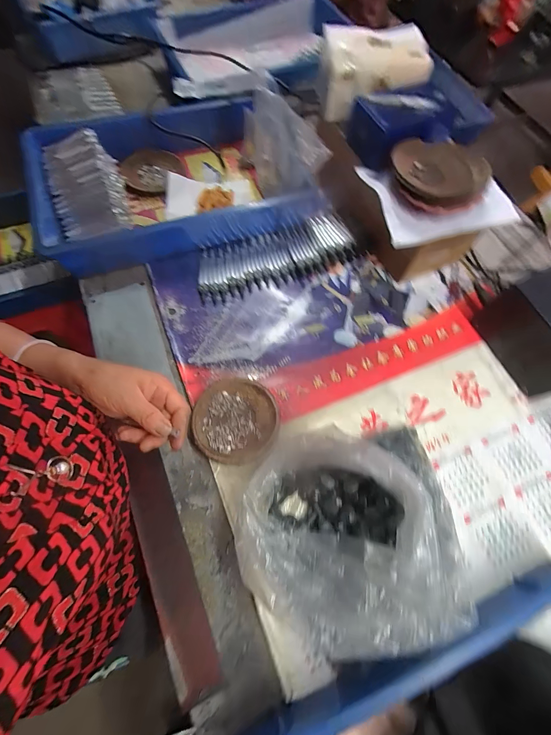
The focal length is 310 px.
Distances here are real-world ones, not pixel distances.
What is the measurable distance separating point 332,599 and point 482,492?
24.9 centimetres

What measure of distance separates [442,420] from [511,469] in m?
0.10

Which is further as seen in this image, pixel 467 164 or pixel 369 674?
pixel 467 164

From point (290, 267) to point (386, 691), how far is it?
1.709 feet

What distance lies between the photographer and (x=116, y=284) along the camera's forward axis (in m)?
0.50

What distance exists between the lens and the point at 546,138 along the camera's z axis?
1.47 metres

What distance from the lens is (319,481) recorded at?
0.39m

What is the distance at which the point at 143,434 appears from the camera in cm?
33.1

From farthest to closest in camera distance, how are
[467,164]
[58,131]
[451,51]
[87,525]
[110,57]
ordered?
[451,51] > [110,57] > [58,131] > [467,164] > [87,525]

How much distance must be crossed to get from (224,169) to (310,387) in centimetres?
45.9

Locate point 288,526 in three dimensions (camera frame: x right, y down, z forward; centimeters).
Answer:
(1.5, 18.4, 36.1)

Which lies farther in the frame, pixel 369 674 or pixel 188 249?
pixel 188 249

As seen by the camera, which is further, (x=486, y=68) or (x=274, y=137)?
(x=486, y=68)

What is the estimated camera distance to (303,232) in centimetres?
54.5

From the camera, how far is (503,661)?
0.32 m

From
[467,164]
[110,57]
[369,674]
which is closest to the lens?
[369,674]

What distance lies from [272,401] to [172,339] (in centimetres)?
17.9

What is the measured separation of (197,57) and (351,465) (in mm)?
805

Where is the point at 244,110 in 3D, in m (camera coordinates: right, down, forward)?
(-0.054, -0.446, 0.539)

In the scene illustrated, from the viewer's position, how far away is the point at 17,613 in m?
0.21

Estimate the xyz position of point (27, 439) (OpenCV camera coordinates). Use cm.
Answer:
(-20.1, 5.8, 25.2)

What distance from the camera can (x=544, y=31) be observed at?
0.94 metres

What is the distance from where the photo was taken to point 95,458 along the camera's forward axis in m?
0.30
